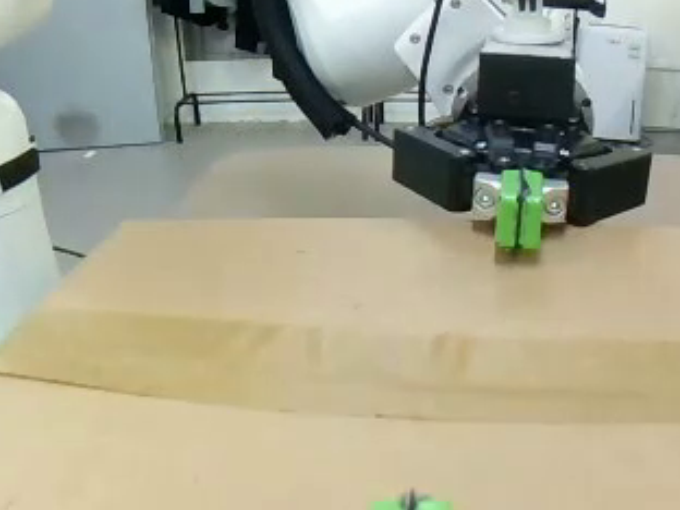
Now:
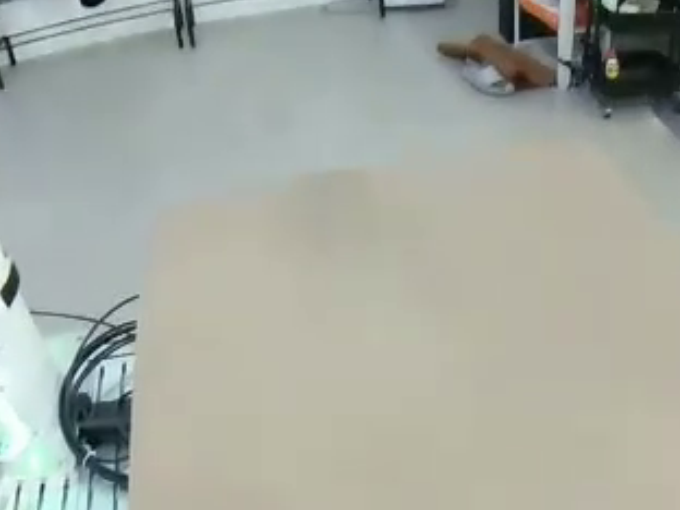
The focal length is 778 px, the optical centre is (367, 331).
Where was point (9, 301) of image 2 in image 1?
[9, 184]
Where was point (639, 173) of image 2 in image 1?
out of view
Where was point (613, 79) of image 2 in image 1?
out of view
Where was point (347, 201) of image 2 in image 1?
hidden
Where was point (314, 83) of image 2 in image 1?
hidden
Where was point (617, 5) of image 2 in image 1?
out of view
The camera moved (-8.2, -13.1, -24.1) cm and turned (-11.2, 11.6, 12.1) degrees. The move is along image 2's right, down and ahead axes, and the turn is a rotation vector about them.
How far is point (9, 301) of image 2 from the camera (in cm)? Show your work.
Match in image 1: (9, 184)
Lens distortion: too large to triangulate
Estimated depth ≈ 76.5 cm
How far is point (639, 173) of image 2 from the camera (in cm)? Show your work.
Match in image 1: out of view, so can't triangulate
Estimated depth ≈ 252.5 cm
